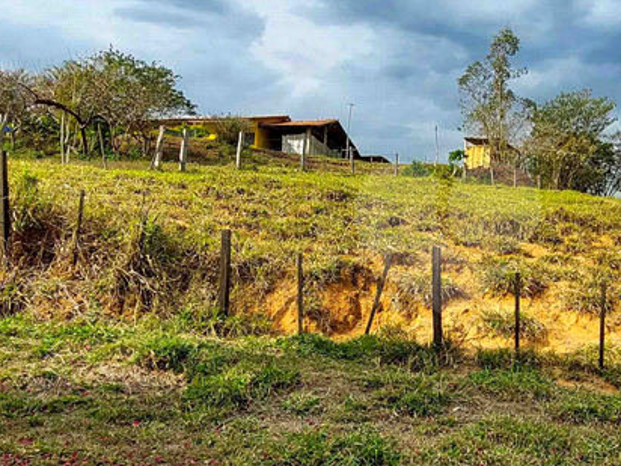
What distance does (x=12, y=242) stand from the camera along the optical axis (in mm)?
8391

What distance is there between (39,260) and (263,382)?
14.1 feet

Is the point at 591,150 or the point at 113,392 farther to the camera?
the point at 591,150

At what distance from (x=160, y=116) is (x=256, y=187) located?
13341 millimetres

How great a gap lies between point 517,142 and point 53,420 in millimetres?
24429

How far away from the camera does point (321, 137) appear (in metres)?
33.2

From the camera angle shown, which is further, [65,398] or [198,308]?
[198,308]

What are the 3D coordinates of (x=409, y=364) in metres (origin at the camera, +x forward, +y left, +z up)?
(6.00, -1.01, -1.30)

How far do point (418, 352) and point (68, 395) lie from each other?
3089 millimetres

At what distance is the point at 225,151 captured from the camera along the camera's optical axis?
24373 millimetres

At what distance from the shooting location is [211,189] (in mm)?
12810

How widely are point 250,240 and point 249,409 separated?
4534 mm

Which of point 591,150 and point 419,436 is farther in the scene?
point 591,150

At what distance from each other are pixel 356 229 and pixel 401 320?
2.84 metres

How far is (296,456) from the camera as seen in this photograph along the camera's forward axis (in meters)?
3.59

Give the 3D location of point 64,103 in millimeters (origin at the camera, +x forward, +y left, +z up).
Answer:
(22429, 7659, 4225)

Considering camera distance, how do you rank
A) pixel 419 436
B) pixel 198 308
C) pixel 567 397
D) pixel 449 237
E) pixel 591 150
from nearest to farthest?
pixel 419 436
pixel 567 397
pixel 198 308
pixel 449 237
pixel 591 150

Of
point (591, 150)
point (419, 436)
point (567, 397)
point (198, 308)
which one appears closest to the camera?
point (419, 436)

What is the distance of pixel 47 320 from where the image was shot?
7485 mm

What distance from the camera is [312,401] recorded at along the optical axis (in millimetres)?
4831

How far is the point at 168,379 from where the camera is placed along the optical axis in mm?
5480

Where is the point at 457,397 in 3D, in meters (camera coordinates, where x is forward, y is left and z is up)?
(4.98, -1.25, -1.38)

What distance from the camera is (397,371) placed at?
572 cm
